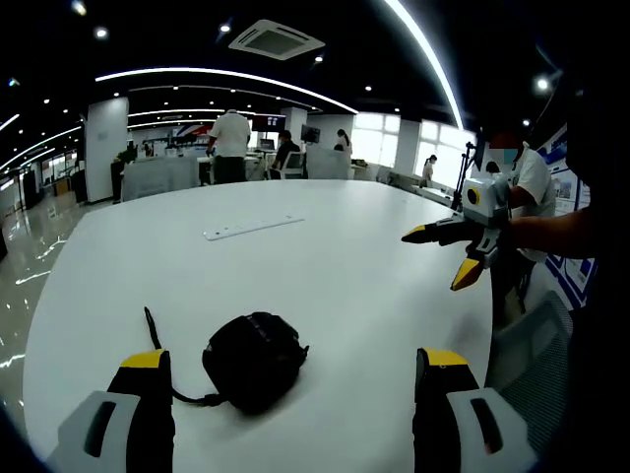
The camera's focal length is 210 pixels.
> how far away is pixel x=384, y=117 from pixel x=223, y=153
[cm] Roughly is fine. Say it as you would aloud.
Five hundred thirty-five centimetres.
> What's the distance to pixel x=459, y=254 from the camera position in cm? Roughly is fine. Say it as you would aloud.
Fifty-four centimetres.
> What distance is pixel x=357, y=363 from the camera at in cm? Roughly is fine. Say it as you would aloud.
Twenty-one centimetres.
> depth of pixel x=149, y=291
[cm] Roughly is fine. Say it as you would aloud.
Twenty-six centimetres.
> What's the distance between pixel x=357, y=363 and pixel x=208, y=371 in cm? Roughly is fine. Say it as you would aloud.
Sixteen centimetres.
